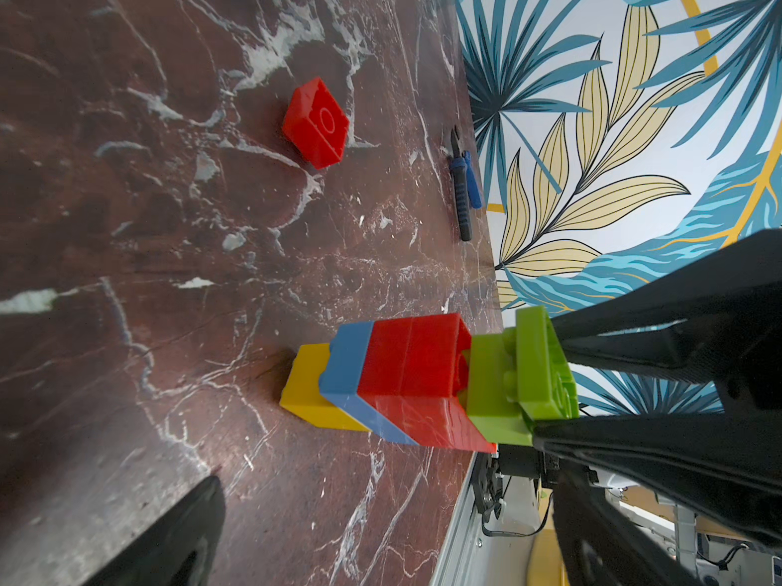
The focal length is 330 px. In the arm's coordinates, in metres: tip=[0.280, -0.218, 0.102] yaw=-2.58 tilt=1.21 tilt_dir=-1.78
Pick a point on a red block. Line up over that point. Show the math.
Red block: at (315, 119)
Spot straight below the gripper: (200, 460)
Error right in the image ≈ 0.028 m
Error up in the image ≈ 0.167 m
Image right, in the arm's axes = (cos(yaw), sin(yaw)) = (cos(-2.58), sin(-2.58)) = (-0.846, -0.533)
Image up, in the arm's axes = (-sin(yaw), cos(yaw)) = (0.533, -0.846)
Move = error right × image right + error up × image up = 0.028 × (-0.846, -0.533) + 0.167 × (0.533, -0.846) = (0.065, -0.156) m
Goal = tip + move = (0.280, -0.218) + (0.065, -0.156) = (0.345, -0.374) m
Length of the move = √(0.065² + (-0.156)²) = 0.169 m
Lined up before moving (within 0.02 m)? 0.169 ≥ 0.02, so no
